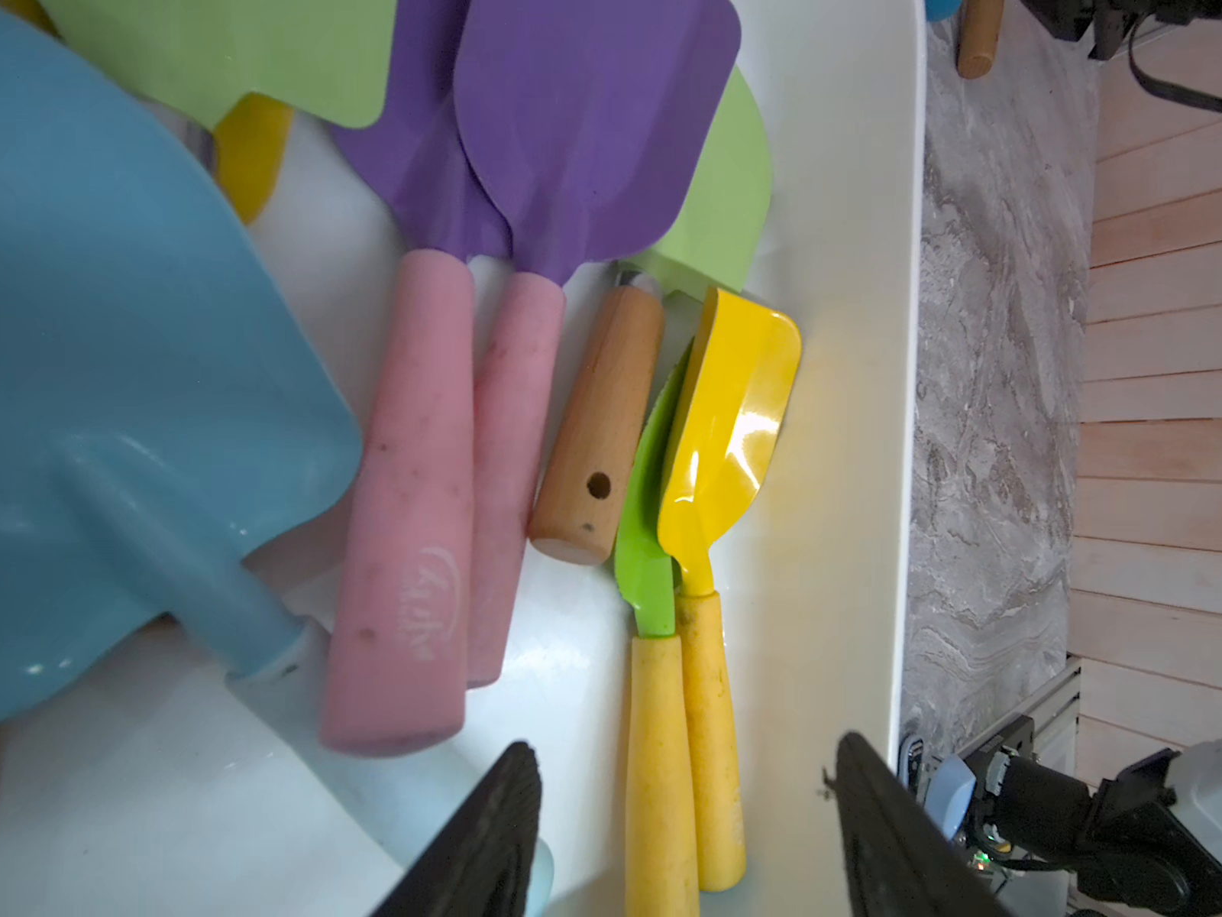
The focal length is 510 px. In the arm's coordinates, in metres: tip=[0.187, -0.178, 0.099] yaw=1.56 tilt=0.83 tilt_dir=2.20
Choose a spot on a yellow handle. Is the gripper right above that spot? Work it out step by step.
Yellow handle: at (667, 743)
Where the gripper would land: (507, 642)
Offset right in the picture ≈ 0.043 m
Offset up in the picture ≈ -0.035 m
Picture right, in the arm's axes = (cos(yaw), sin(yaw)) = (cos(1.56), sin(1.56)) = (0.011, 1.000)
Picture up, in the arm's axes = (-sin(yaw), cos(yaw)) = (-1.000, 0.011)
Move = offset right × picture right + offset up × picture up = 0.043 × (0.011, 1.000) + (-0.035) × (-1.000, 0.011) = (0.035, 0.043) m
New position = tip + move = (0.187, -0.178) + (0.035, 0.043) = (0.222, -0.135) m
Length of the move = √(0.035² + 0.043²) = 0.055 m
Lined up (within 0.02 m)? 0.055 ≥ 0.02, so no
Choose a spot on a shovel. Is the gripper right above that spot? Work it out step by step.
Shovel: at (748, 341)
Where the gripper would land: (507, 642)
Offset right in the picture ≈ 0.073 m
Offset up in the picture ≈ 0.091 m
Picture right, in the arm's axes = (cos(yaw), sin(yaw)) = (cos(1.56), sin(1.56)) = (0.011, 1.000)
Picture up, in the arm's axes = (-sin(yaw), cos(yaw)) = (-1.000, 0.011)
Move = offset right × picture right + offset up × picture up = 0.073 × (0.011, 1.000) + 0.091 × (-1.000, 0.011) = (-0.090, 0.074) m
New position = tip + move = (0.187, -0.178) + (-0.090, 0.074) = (0.097, -0.104) m
Length of the move = √((-0.090)² + 0.074²) = 0.117 m
Lined up (within 0.02 m)? 0.117 ≥ 0.02, so no
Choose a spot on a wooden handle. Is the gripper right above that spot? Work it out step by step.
Wooden handle: at (586, 482)
Where the gripper would land: (507, 642)
Offset right in the picture ≈ 0.009 m
Offset up in the picture ≈ 0.046 m
Picture right, in the arm's axes = (cos(yaw), sin(yaw)) = (cos(1.56), sin(1.56)) = (0.011, 1.000)
Picture up, in the arm's axes = (-sin(yaw), cos(yaw)) = (-1.000, 0.011)
Move = offset right × picture right + offset up × picture up = 0.009 × (0.011, 1.000) + 0.046 × (-1.000, 0.011) = (-0.046, 0.010) m
New position = tip + move = (0.187, -0.178) + (-0.046, 0.010) = (0.141, -0.168) m
Length of the move = √((-0.046)² + 0.010²) = 0.047 m
Lined up (within 0.02 m)? 0.047 ≥ 0.02, so no
